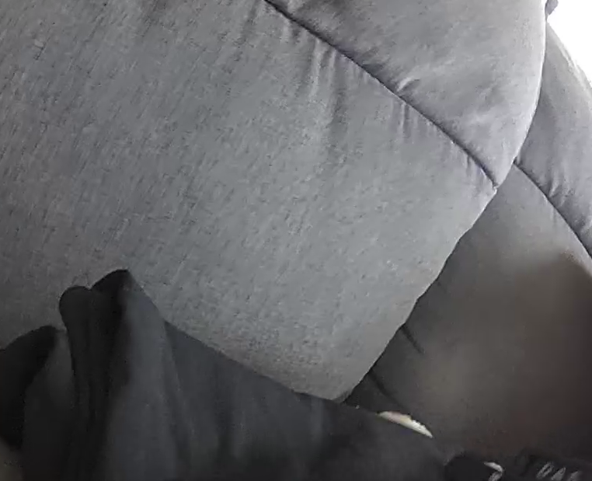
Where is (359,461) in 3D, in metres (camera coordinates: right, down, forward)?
(0.027, 0.088, 0.223)

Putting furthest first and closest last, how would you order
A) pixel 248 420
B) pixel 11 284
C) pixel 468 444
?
pixel 468 444
pixel 11 284
pixel 248 420

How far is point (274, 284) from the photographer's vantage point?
0.316m

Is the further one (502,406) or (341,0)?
(502,406)

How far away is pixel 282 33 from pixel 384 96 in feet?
0.254

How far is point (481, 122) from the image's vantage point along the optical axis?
1.313ft

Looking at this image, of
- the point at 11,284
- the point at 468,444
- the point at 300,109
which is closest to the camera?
the point at 11,284

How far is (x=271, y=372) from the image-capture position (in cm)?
33.0

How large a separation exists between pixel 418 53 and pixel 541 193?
226mm

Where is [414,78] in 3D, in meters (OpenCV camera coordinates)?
(0.076, -0.106, 0.360)

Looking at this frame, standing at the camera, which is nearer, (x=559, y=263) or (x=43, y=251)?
(x=43, y=251)

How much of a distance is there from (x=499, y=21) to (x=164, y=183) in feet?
0.911

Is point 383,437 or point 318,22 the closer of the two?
point 383,437

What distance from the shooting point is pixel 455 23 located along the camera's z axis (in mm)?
365

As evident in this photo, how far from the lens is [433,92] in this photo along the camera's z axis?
0.371 metres

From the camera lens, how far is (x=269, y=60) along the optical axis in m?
0.305

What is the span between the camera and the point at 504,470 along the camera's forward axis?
233 millimetres

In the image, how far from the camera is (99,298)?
16.9 centimetres

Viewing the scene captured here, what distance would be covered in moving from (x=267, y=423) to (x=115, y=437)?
7.9cm

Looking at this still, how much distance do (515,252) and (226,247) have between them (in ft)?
1.002

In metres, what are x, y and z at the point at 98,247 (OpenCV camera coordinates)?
(-0.091, 0.001, 0.258)

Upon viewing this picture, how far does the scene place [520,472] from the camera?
0.225 m

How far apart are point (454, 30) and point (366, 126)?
0.332 ft
